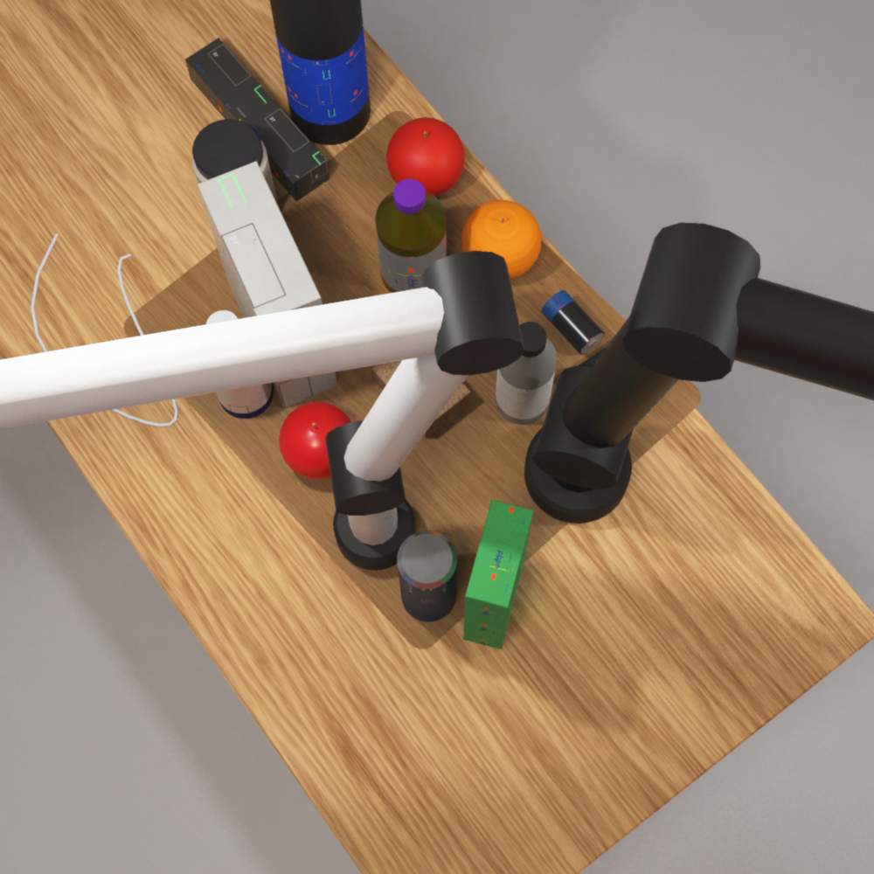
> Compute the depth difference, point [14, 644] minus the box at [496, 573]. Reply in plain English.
Point [14, 644] is farther by 0.93 meters.
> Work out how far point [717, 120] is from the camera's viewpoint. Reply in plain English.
The camera is 2.48 meters from point [717, 120].
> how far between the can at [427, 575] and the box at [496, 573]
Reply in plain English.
About 0.07 meters apart.
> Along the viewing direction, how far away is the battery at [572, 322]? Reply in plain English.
Roughly 1.47 meters from the viewpoint.
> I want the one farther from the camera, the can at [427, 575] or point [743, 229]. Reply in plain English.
Point [743, 229] is farther.
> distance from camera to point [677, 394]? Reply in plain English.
Looks like 1.47 meters.
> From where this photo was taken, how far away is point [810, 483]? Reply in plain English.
2.25 meters, roughly.
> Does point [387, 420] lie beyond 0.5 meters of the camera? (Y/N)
Y
